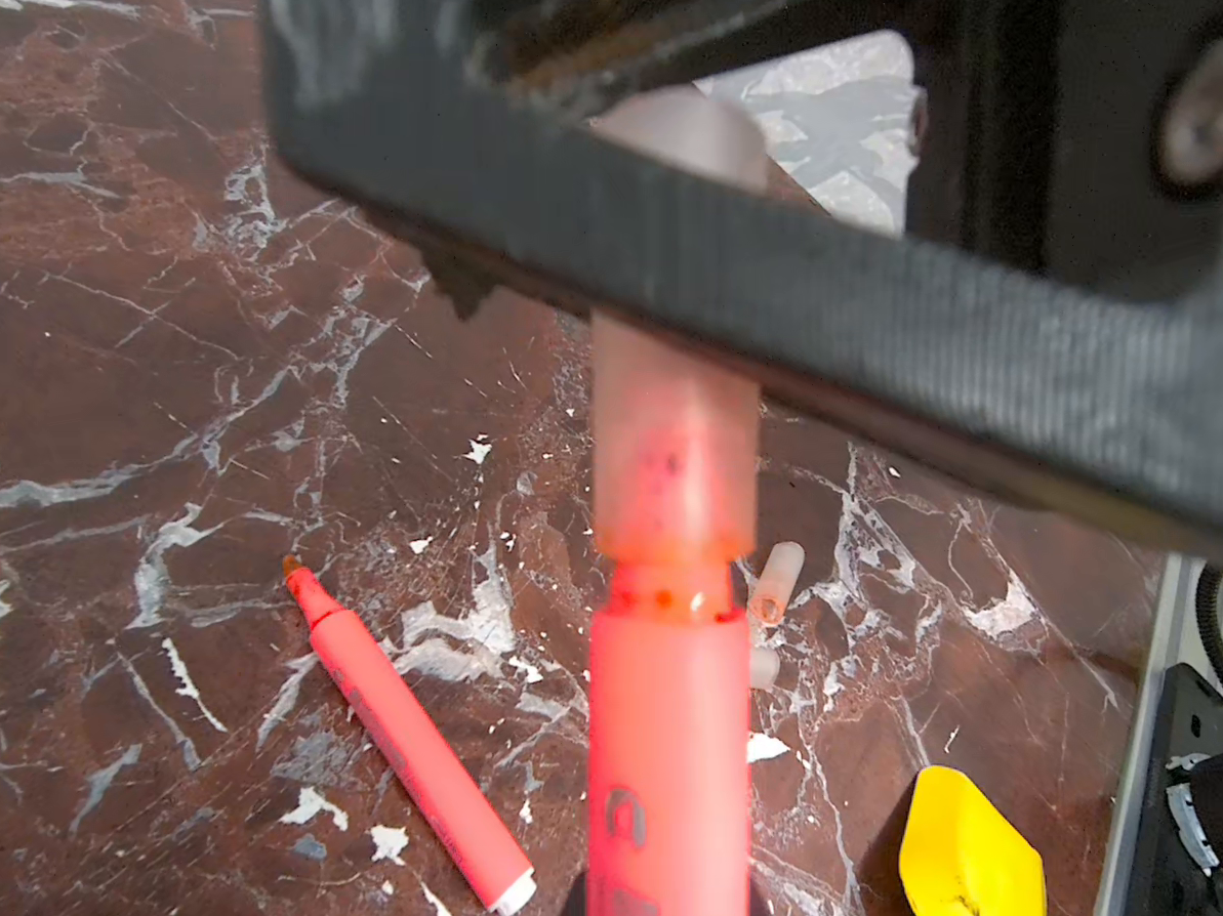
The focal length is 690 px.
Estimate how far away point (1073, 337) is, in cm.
4.2
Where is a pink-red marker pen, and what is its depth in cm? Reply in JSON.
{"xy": [462, 817], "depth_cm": 19.9}
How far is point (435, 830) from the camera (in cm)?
20.1
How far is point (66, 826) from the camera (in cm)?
17.1
